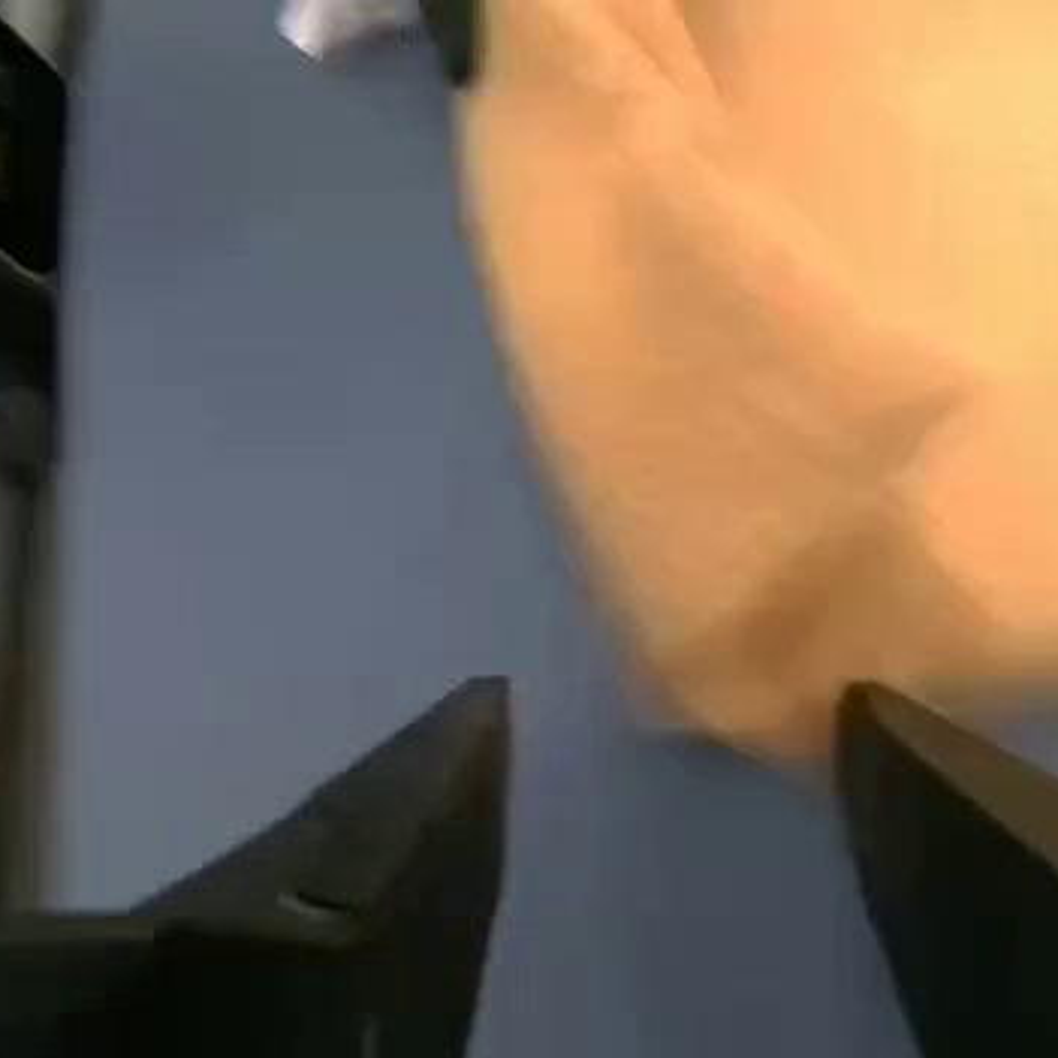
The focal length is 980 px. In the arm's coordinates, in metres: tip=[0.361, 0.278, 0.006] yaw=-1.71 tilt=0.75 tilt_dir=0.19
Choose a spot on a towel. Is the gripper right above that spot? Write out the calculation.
Towel: at (981, 336)
Spot straight below the gripper: (708, 732)
Offset right in the picture ≈ 0.038 m
Offset up in the picture ≈ 0.050 m
Picture right, in the arm's axes = (cos(yaw), sin(yaw)) = (cos(-1.71), sin(-1.71)) = (-0.139, -0.990)
Picture up, in the arm's axes = (-sin(yaw), cos(yaw)) = (0.990, -0.139)
Move = offset right * picture right + offset up * picture up = 0.038 * (-0.139, -0.990) + 0.050 * (0.990, -0.139) = (0.044, -0.045) m
New position = tip + move = (0.361, 0.278) + (0.044, -0.045) = (0.405, 0.233) m
Distance to move = sqrt(0.044^2 + (-0.045)^2) = 0.063 m
Lined up (within 0.02 m)? 0.063 >= 0.02, so no
